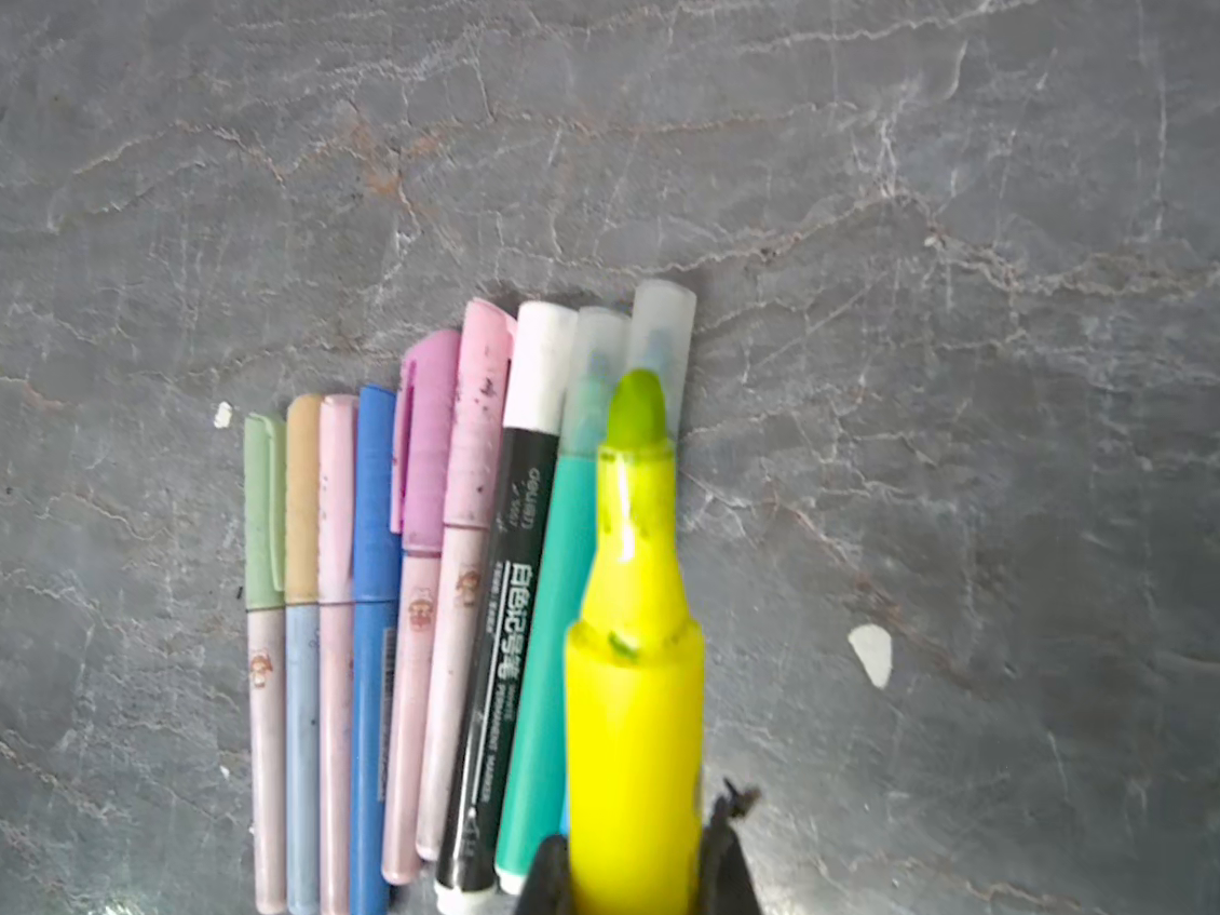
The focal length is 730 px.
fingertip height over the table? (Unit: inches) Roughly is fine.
3 in
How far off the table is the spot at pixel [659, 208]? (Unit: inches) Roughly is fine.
0 in
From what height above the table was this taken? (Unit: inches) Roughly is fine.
7 in
